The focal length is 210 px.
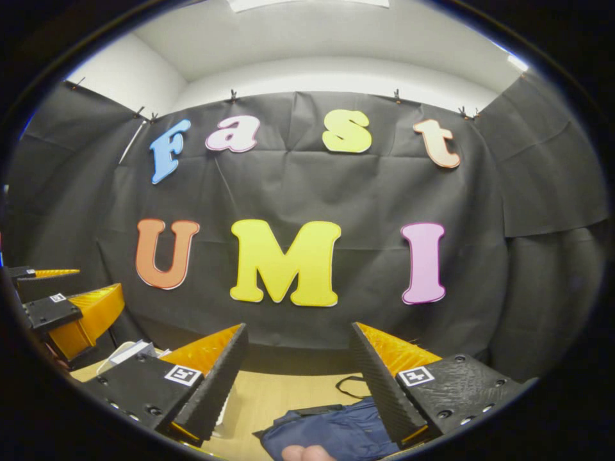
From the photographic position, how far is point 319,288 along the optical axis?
62.5cm

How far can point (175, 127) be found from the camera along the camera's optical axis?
795 mm

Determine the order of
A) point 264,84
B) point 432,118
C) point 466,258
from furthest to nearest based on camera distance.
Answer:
point 264,84 → point 432,118 → point 466,258

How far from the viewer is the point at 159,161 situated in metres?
0.755

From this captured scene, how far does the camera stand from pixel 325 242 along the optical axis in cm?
65.4

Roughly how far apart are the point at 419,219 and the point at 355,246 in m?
0.260

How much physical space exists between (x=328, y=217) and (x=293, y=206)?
127 mm

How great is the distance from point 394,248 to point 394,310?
238 millimetres

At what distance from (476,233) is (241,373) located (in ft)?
3.556

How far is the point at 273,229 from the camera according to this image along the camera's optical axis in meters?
0.675

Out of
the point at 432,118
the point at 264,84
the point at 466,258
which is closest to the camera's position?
the point at 466,258

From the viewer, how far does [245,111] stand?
2.677 feet

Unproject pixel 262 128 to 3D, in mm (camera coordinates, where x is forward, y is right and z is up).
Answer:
(780, -192, 505)

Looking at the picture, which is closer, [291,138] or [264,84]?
[291,138]

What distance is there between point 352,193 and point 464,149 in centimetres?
63.2

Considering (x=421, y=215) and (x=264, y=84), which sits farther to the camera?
(x=264, y=84)

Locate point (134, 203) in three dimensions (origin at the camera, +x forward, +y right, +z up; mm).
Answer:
(714, -816, 151)

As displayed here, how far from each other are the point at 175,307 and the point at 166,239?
0.306m

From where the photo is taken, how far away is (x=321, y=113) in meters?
0.775

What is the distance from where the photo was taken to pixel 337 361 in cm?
60.1

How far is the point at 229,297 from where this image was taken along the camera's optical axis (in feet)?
2.087

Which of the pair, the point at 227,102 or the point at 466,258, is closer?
the point at 466,258

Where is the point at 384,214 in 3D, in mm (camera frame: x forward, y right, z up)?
(662, 259, 64)
